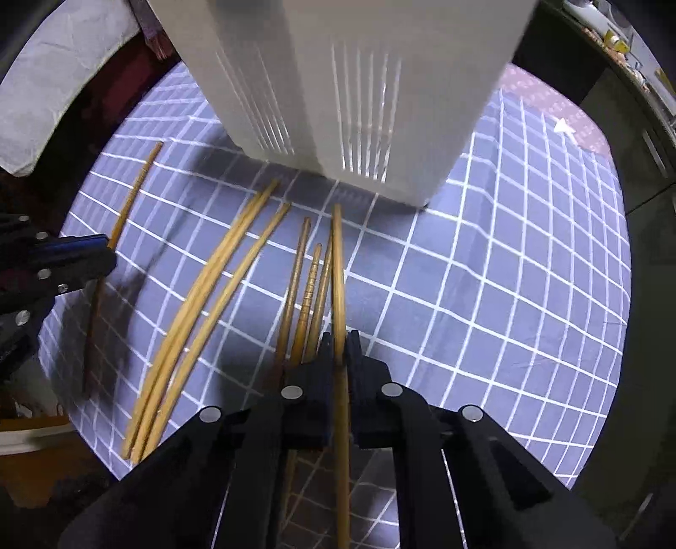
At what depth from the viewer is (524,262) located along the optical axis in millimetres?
136

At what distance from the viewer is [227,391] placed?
133 mm

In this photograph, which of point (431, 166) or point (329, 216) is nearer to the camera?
point (431, 166)

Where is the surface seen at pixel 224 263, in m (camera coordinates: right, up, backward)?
(-0.067, 0.009, -0.147)

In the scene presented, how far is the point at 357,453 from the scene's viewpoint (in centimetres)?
12.1

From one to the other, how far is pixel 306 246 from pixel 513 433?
0.579 feet

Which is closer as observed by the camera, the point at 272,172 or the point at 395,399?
the point at 395,399

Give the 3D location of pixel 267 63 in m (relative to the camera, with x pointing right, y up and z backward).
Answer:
(-0.026, 0.083, -0.073)

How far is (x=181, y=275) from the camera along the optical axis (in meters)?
0.150

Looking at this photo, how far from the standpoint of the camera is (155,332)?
5.64 inches

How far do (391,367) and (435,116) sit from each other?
4.66 inches

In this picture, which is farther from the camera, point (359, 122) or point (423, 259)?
point (423, 259)

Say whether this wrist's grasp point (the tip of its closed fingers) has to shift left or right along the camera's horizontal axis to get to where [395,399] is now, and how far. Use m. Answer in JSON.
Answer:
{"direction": "right", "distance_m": 0.018}

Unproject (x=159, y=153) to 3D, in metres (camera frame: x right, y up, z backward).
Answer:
(-0.161, 0.114, -0.177)

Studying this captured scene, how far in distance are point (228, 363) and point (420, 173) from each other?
14.4 cm

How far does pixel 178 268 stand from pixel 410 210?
0.153 meters

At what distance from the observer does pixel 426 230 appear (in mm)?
143

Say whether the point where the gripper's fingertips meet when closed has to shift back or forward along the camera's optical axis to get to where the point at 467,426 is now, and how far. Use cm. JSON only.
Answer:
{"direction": "back", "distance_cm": 6.9}

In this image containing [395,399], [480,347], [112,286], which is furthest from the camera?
[112,286]

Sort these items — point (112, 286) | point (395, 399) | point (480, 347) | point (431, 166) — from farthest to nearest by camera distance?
point (112, 286)
point (480, 347)
point (431, 166)
point (395, 399)

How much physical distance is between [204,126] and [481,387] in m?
0.284

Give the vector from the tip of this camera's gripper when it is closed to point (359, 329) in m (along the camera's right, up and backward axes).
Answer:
(0.012, 0.010, -0.006)

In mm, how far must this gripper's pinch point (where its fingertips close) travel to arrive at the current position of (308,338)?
17

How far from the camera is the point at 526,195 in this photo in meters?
0.145

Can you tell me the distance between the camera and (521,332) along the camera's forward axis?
12.7 cm

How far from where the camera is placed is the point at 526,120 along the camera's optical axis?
0.526 feet

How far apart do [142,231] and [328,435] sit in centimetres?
19.5
